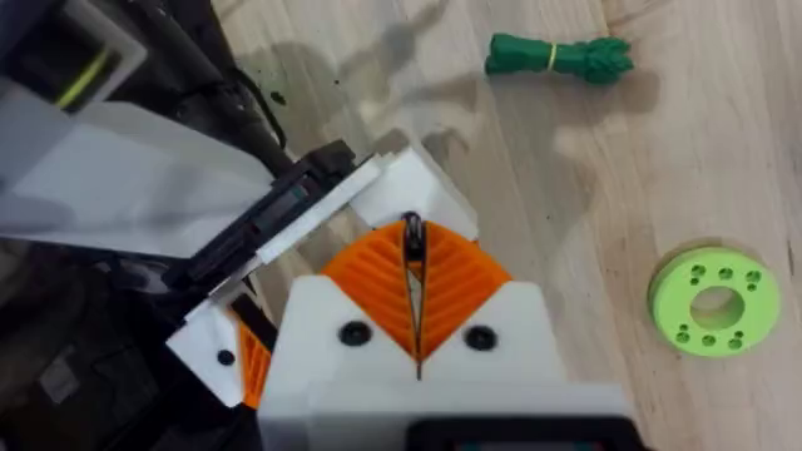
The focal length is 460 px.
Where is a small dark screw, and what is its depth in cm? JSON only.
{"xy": [412, 236], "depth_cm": 19.7}
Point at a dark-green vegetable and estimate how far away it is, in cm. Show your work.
Pixel: (558, 57)
Edges: (487, 56), (633, 61)
Apparent size = √((633 − 487)² + (61 − 56)²) = 146 px
Physical size ≈ 10.2 cm
Distance from the camera = focal length × physical size / apparent size = 460 × 10.2 / 146 = 32.1 cm
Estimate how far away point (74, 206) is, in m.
0.154
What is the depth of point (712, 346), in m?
0.363
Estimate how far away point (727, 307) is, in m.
0.367
